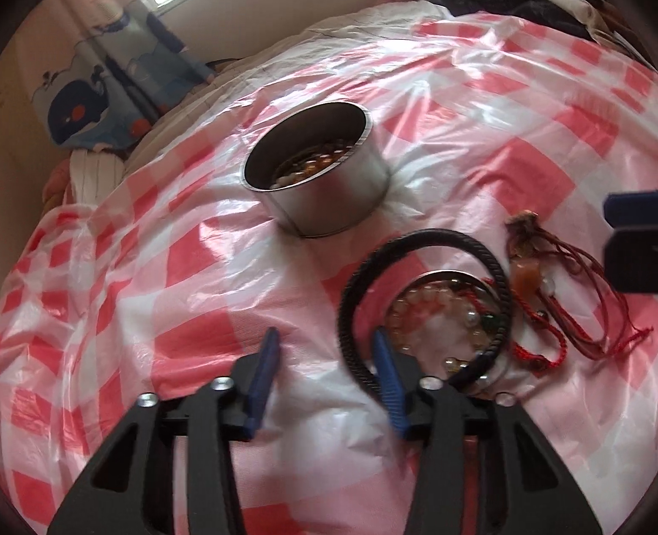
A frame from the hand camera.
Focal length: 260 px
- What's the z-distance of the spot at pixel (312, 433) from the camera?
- approximately 9 centimetres
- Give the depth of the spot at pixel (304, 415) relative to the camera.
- approximately 10 centimetres
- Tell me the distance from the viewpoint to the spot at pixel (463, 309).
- approximately 11 centimetres
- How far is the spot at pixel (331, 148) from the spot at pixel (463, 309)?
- approximately 15 centimetres
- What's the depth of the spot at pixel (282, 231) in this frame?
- approximately 18 centimetres
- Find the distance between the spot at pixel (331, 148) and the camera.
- approximately 19 centimetres
